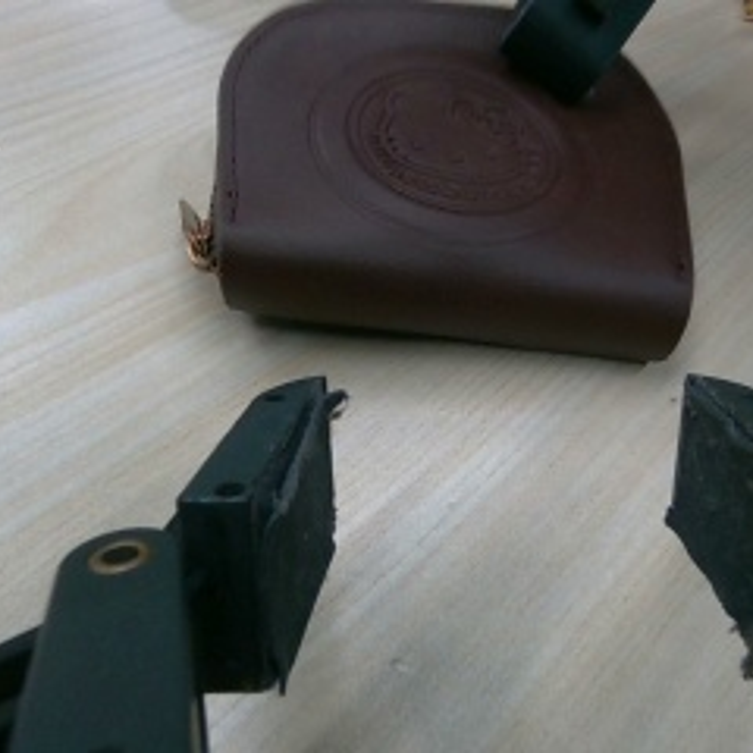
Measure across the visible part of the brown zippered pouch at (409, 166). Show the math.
Physical size ≈ 10.6 cm
Opposite edges: (217, 145), (682, 197)
Size in pixels = √((682 − 217)² + (197 − 145)²) = 468 px
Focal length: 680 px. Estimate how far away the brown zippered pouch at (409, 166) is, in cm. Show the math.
Depth = focal length × physical size / size in pixels = 680 × 10.6 / 468 = 15.4 cm
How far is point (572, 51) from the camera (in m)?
0.160
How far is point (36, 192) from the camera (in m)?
0.166
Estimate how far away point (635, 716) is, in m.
0.111
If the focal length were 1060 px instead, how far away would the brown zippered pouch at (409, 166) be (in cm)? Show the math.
Depth = focal length × physical size / size in pixels = 1060 × 10.6 / 468 = 24.0 cm
